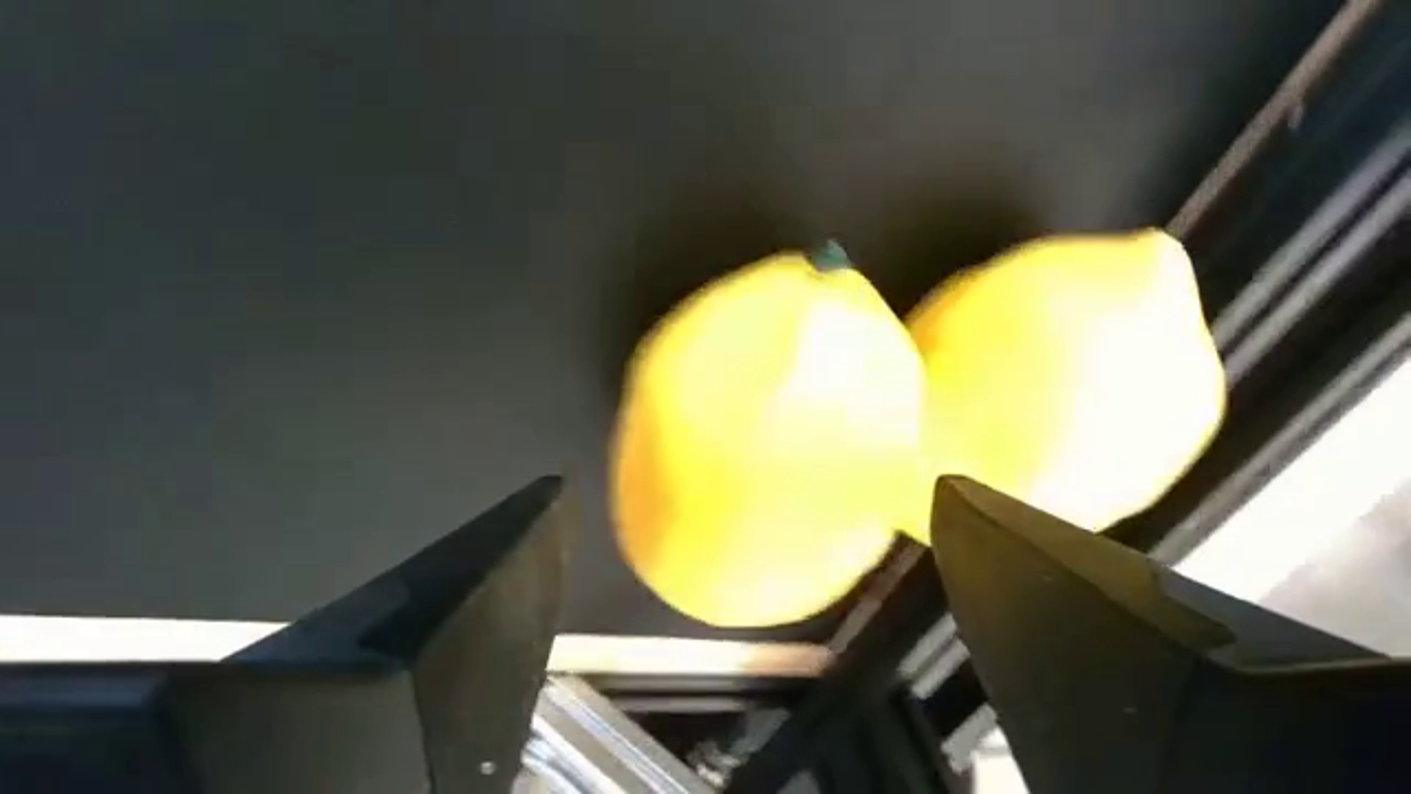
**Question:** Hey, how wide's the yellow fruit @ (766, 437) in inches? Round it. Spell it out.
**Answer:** Two inches.

